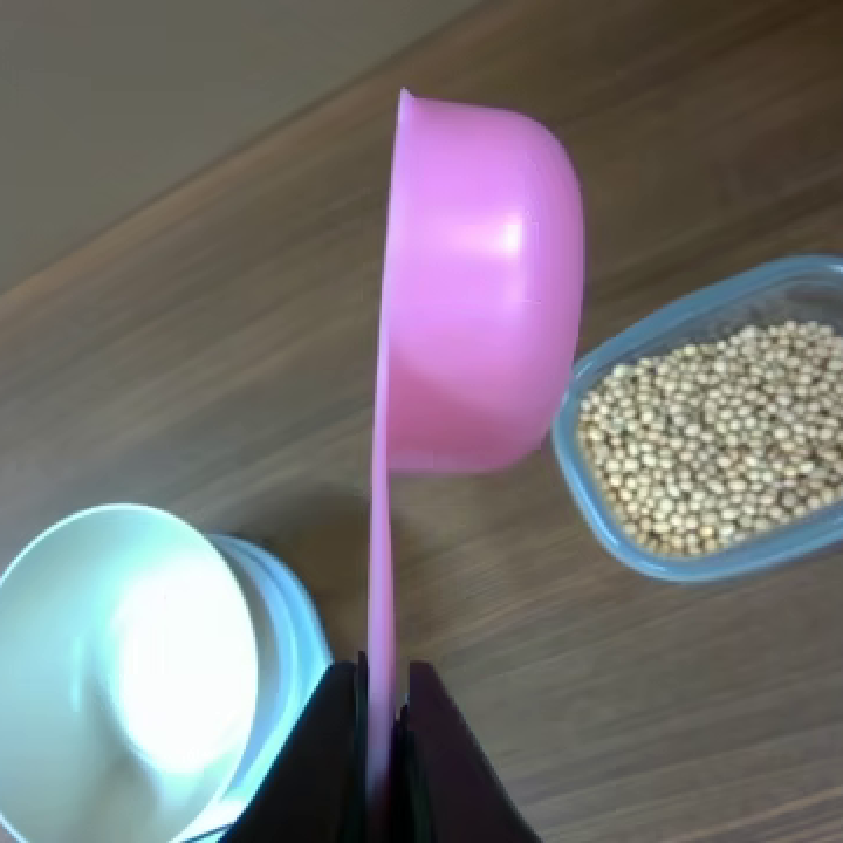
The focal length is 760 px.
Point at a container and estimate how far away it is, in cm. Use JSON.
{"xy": [809, 289], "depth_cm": 34.5}
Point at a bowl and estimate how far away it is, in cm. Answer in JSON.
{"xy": [113, 652], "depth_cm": 43.3}
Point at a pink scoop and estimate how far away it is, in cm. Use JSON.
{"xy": [481, 282], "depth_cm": 11.7}
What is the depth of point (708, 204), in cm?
43.5
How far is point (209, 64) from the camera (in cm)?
49.1
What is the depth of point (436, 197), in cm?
11.7
